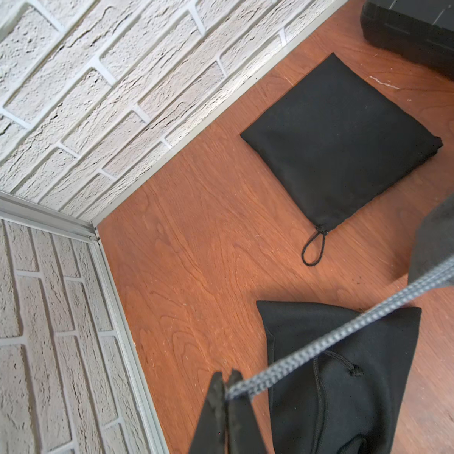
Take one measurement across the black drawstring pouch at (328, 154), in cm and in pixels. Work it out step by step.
True size ≈ 24.6 cm
Opposite edges: (278, 100), (371, 200)
Apparent size = √((371 - 278)² + (200 - 100)²) = 137 px
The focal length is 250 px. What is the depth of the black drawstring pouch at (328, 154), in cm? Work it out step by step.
Distance from the camera = focal length · true size / apparent size = 250 · 24.6 / 137 = 44.9 cm
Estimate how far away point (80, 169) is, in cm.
52.4
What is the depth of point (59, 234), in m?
0.56
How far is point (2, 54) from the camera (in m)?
0.34
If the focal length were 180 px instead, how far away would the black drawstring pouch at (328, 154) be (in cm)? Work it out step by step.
Distance from the camera = focal length · true size / apparent size = 180 · 24.6 / 137 = 32.3 cm
